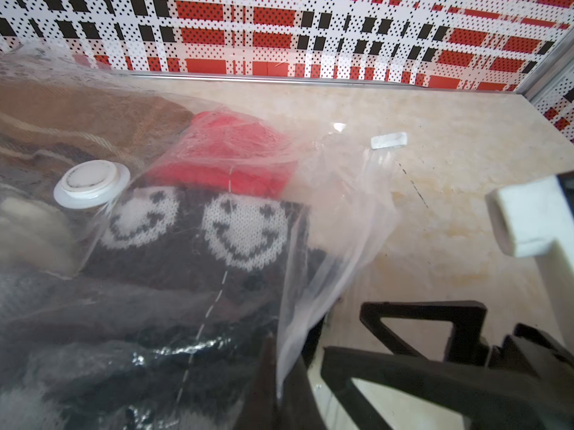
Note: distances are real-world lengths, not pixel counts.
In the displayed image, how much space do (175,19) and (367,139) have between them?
1.139 feet

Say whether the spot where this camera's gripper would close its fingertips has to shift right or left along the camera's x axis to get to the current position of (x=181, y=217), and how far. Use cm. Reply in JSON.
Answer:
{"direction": "left", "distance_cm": 7.1}

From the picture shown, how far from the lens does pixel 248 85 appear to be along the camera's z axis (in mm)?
407

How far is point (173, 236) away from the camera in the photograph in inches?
6.40

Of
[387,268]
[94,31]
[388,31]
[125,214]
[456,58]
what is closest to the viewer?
[125,214]

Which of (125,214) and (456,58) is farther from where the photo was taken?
(456,58)

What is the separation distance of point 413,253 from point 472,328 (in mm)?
118

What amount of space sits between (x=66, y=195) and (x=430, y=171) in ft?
1.36

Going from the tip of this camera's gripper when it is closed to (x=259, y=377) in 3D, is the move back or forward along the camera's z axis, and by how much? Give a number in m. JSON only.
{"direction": "back", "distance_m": 0.024}

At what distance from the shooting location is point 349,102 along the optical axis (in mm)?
416

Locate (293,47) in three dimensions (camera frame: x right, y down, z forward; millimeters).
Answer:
(11, -284, 434)

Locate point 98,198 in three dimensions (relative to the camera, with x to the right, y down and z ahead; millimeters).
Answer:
(-144, -12, 176)

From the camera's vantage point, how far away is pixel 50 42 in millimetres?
353

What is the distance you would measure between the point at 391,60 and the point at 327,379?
1.785 feet

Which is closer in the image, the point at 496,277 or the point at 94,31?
the point at 496,277

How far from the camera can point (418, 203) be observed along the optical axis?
318mm

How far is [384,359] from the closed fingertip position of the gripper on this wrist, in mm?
50

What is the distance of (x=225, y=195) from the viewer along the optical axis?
7.38 inches

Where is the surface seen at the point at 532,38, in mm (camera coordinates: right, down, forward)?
(475, -323, 488)

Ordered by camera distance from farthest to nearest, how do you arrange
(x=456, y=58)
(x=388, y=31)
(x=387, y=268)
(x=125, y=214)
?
(x=456, y=58) → (x=388, y=31) → (x=387, y=268) → (x=125, y=214)

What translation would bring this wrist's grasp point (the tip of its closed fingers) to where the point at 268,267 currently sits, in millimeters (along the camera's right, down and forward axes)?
(-8, -16, 68)

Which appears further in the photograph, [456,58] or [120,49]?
[456,58]

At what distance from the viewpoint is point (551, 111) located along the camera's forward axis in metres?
0.55

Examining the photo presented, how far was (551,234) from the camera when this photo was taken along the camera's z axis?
10.5 centimetres

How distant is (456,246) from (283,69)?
39.5 cm

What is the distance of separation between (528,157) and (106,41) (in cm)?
71.3

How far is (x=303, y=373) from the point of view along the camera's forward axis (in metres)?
0.07
